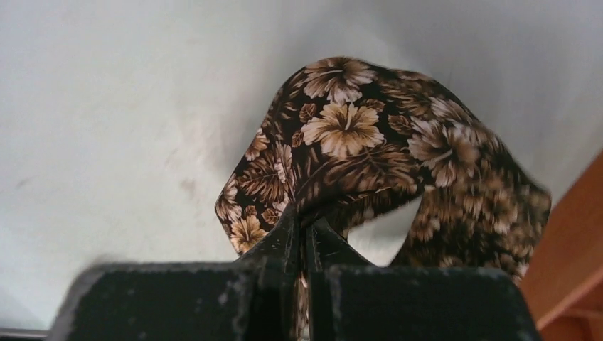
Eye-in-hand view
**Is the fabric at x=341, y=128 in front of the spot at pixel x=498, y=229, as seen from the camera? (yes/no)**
yes

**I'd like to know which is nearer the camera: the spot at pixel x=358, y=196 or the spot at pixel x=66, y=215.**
spot at pixel x=358, y=196

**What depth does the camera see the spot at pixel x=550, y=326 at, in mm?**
275

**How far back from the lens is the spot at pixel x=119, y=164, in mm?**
198

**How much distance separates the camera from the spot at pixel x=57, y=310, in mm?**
343

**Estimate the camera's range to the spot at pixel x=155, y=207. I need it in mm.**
223

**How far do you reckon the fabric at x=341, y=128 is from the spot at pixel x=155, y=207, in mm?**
168

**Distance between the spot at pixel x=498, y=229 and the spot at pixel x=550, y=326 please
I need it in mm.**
176

